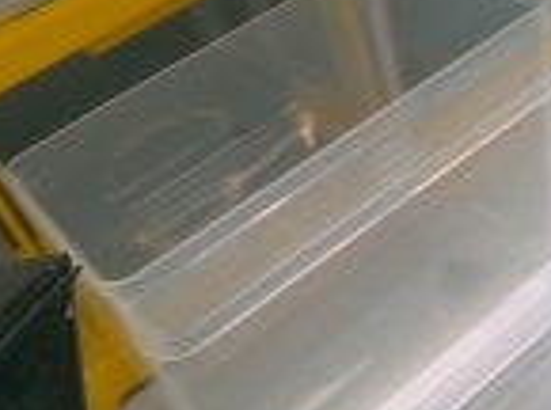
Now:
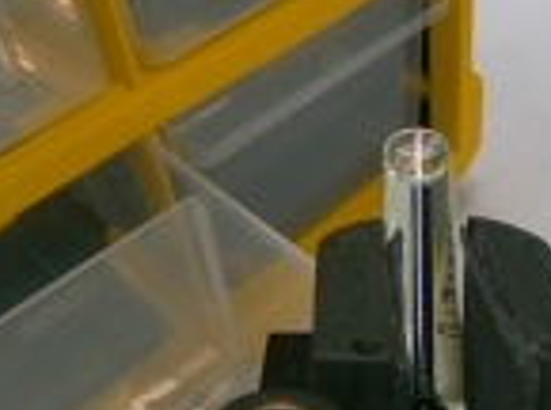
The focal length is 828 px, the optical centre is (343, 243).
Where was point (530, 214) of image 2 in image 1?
out of view
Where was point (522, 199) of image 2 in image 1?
out of view
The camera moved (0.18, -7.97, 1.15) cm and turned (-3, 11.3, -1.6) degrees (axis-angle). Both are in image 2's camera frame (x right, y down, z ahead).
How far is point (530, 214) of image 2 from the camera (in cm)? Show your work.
In image 1: out of view, so can't triangulate
Depth by eye ≈ 33.8 cm
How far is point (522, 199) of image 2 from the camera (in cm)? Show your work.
In image 1: out of view, so can't triangulate
Depth by eye ≈ 34.5 cm
